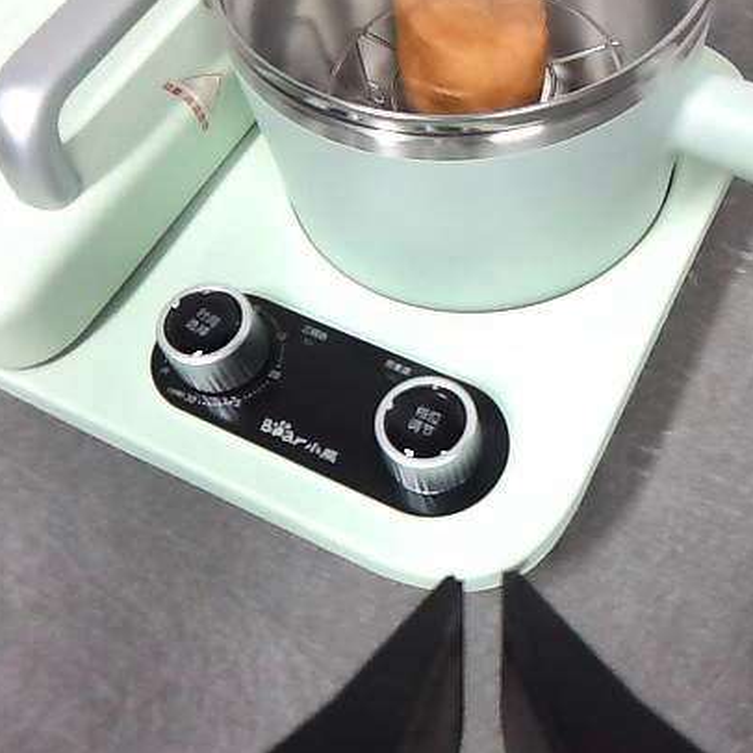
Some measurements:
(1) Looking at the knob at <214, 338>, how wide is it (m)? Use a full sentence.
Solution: The width across the knob at <214, 338> works out to 0.032 m.
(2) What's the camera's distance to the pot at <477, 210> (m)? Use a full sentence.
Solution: The pot at <477, 210> is at a depth of 0.253 m.
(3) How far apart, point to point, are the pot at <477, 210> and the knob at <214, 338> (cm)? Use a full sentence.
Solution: The segment joining the pot at <477, 210> and the knob at <214, 338> has a length of 10.0 cm.
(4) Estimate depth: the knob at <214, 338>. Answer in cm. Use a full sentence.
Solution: Seen from the camera, the knob at <214, 338> lies at a depth of 28.1 cm.
